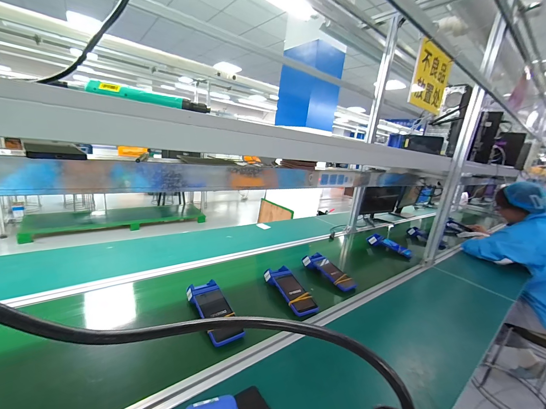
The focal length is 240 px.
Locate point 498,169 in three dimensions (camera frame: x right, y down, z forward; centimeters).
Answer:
(151.2, -23.2, 162.1)

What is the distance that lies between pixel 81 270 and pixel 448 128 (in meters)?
1.682

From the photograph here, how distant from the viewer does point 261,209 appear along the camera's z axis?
117.67 inches

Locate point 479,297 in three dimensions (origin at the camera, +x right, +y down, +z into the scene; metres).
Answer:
(0.802, 0.361, 0.939)

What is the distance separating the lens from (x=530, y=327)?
4.056 feet

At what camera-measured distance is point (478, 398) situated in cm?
133.2

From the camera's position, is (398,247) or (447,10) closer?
(398,247)

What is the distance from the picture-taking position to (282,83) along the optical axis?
252.7cm

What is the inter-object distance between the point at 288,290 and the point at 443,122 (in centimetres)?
107.5

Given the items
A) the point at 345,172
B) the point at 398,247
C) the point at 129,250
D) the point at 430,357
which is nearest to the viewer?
the point at 430,357

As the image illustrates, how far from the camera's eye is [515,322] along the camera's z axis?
1.271 m

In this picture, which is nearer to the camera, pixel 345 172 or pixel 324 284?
pixel 345 172

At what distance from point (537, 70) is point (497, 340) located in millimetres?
1743

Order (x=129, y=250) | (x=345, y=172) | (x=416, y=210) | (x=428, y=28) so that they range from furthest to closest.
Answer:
(x=416, y=210) → (x=129, y=250) → (x=345, y=172) → (x=428, y=28)

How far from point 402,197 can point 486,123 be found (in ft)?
2.222

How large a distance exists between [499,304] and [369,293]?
465mm

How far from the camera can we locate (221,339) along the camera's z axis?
57.2 cm

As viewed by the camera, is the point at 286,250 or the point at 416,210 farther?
the point at 416,210

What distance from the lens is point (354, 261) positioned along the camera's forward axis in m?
1.400

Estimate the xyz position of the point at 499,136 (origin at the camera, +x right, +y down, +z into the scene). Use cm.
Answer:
(137.0, -41.1, 146.2)

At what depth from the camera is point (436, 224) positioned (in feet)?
3.627

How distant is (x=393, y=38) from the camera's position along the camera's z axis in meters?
1.179

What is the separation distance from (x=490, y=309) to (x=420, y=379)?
55.5cm
